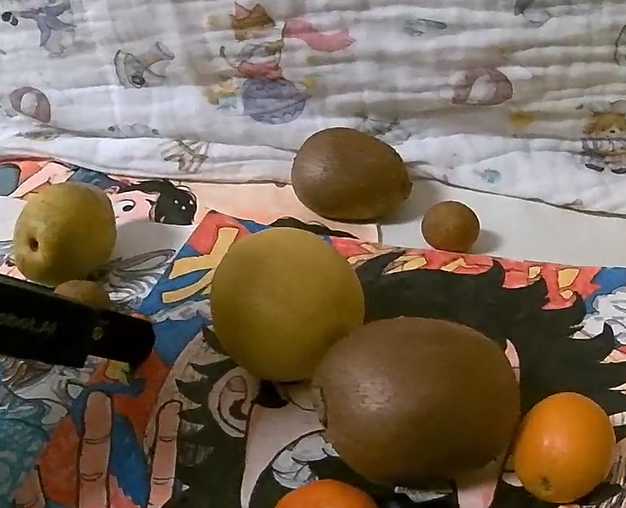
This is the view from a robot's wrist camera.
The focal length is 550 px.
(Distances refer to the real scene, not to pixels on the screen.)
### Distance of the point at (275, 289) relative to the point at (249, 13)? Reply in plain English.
Roughly 206mm.

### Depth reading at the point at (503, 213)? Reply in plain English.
About 319mm.

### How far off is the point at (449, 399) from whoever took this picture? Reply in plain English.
Estimated at 149mm.

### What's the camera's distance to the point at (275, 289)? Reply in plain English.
I'd estimate 191mm.

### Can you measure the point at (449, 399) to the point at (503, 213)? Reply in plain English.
I'd say 197mm.

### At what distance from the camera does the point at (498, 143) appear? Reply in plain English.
About 338mm.

